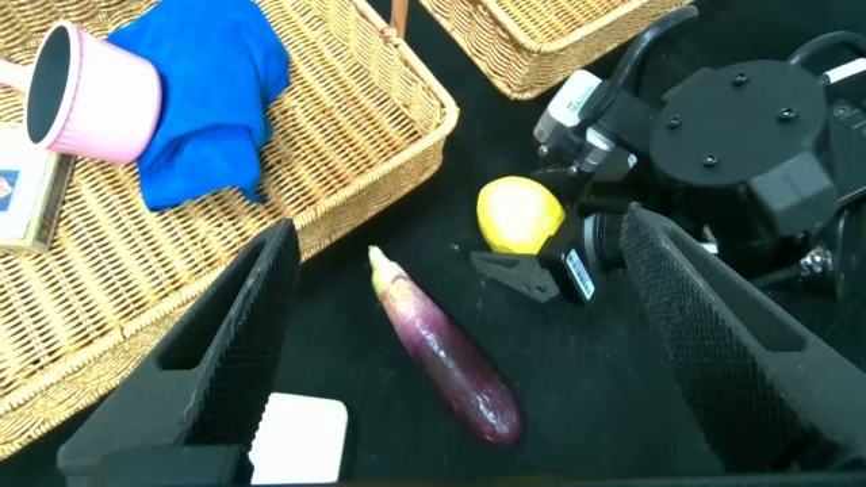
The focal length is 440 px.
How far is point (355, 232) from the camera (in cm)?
36.3
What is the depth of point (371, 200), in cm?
33.9
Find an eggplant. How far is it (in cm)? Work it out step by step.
Position in the image: (455, 365)
Edge pixels: (369, 253), (512, 441)
Apparent size = √((512 − 369)² + (441 − 253)²) = 236 px
Real size ≈ 17.0 cm
Depth = focal length × real size / apparent size = 440 × 17.0 / 236 = 31.7 cm
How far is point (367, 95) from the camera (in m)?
0.403
